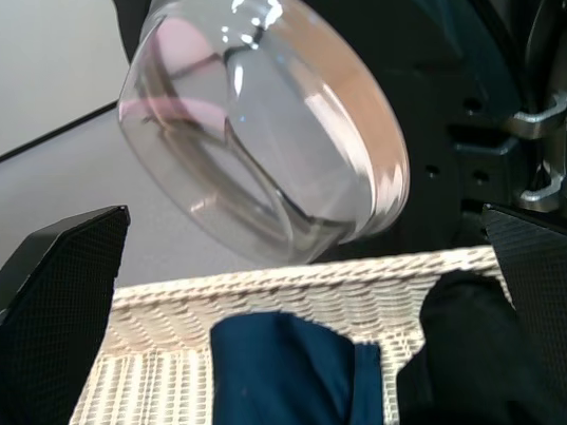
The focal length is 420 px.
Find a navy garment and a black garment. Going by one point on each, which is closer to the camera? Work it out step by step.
Navy garment: pixel (288, 375), depth ~ 28.2 cm
Black garment: pixel (476, 377), depth ~ 24.6 cm
Depths: 24.6 < 28.2
Answer: black garment
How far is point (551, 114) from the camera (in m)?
0.237
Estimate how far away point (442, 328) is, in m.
0.282
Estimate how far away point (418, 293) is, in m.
0.313
